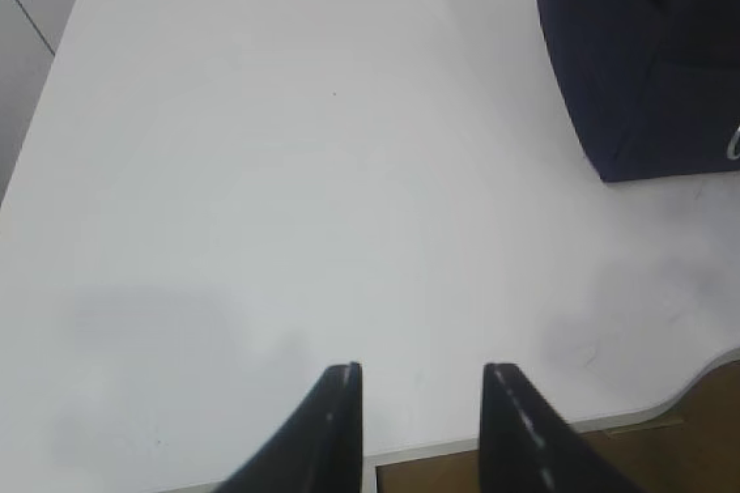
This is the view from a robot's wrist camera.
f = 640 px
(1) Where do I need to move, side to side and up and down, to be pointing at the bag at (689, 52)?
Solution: 13 cm to the right / 5 cm up.
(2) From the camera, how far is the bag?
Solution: 31 cm.
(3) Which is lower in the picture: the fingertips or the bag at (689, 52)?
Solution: The fingertips.
